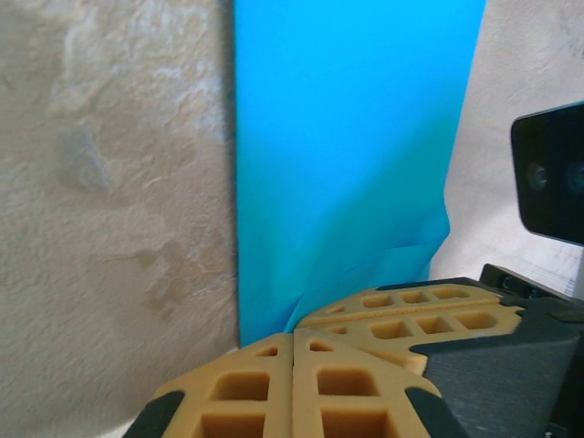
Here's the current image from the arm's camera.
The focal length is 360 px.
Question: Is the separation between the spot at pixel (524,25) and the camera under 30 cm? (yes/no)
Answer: yes

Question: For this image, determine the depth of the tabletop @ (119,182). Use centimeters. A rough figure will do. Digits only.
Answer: 6

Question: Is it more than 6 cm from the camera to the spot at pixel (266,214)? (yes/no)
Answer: yes

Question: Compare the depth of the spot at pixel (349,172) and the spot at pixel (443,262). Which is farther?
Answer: spot at pixel (443,262)

